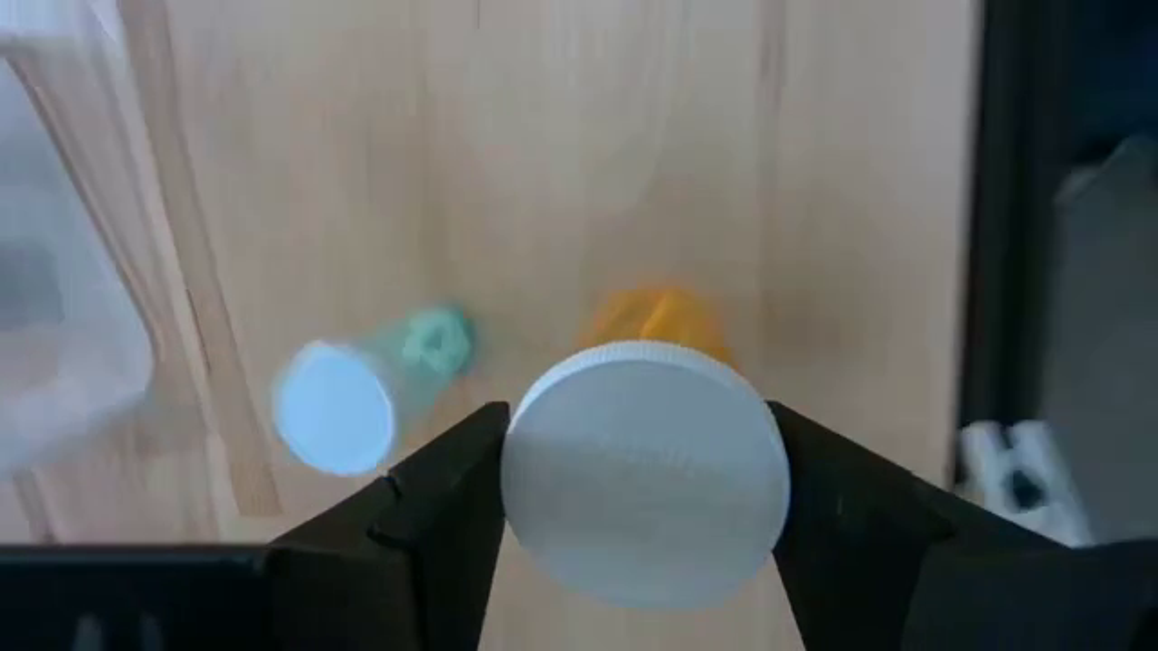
Operator: Is the breadth of the orange-bodied medicine bottle smaller than 10 cm?
Robot: yes
Operator: I'd like to know which is nearer the camera: the orange-bodied medicine bottle or the white cap.
Robot: the orange-bodied medicine bottle
